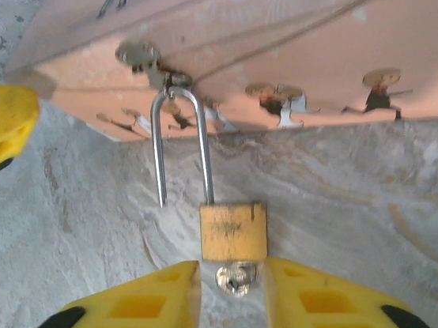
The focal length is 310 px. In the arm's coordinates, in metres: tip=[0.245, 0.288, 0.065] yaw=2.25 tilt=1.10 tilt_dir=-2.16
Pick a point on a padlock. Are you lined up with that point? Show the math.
Padlock: pixel (232, 231)
Where the gripper would land if it went straight down: (292, 294)
Offset right in the picture ≈ -0.016 m
Offset up in the picture ≈ 0.025 m
Picture right, in the arm's axes = (cos(yaw), sin(yaw)) = (cos(2.25), sin(2.25)) = (-0.628, 0.778)
Picture up, in the arm's axes = (-sin(yaw), cos(yaw)) = (-0.778, -0.628)
Move = offset right × picture right + offset up × picture up = -0.016 × (-0.628, 0.778) + 0.025 × (-0.778, -0.628) = (-0.009, -0.028) m
Goal = tip + move = (0.245, 0.288) + (-0.009, -0.028) = (0.236, 0.260) m
Distance to move = √((-0.009)² + (-0.028)²) = 0.029 m
Lined up (within 0.02 m)? 0.029 ≥ 0.02, so no
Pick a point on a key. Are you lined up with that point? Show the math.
Key: pixel (235, 277)
Where the gripper would land if it went straight down: (292, 294)
Offset right in the picture ≈ -0.026 m
Offset up in the picture ≈ 0.009 m
Picture right, in the arm's axes = (cos(yaw), sin(yaw)) = (cos(2.25), sin(2.25)) = (-0.628, 0.778)
Picture up, in the arm's axes = (-sin(yaw), cos(yaw)) = (-0.778, -0.628)
Move = offset right × picture right + offset up × picture up = -0.026 × (-0.628, 0.778) + 0.009 × (-0.778, -0.628) = (0.009, -0.026) m
Goal = tip + move = (0.245, 0.288) + (0.009, -0.026) = (0.254, 0.262) m
Distance to move = √(0.009² + (-0.026)²) = 0.028 m
Lined up (within 0.02 m)? 0.028 ≥ 0.02, so no
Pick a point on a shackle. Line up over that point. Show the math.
Shackle: pixel (205, 161)
Where the gripper would land if it went straight down: (292, 294)
Offset right in the picture ≈ -0.023 m
Offset up in the picture ≈ 0.056 m
Picture right, in the arm's axes = (cos(yaw), sin(yaw)) = (cos(2.25), sin(2.25)) = (-0.628, 0.778)
Picture up, in the arm's axes = (-sin(yaw), cos(yaw)) = (-0.778, -0.628)
Move = offset right × picture right + offset up × picture up = -0.023 × (-0.628, 0.778) + 0.056 × (-0.778, -0.628) = (-0.029, -0.053) m
Goal = tip + move = (0.245, 0.288) + (-0.029, -0.053) = (0.216, 0.235) m
Distance to move = √((-0.029)² + (-0.053)²) = 0.060 m
Lined up to begin with (within 0.02 m)? 0.060 ≥ 0.02, so no
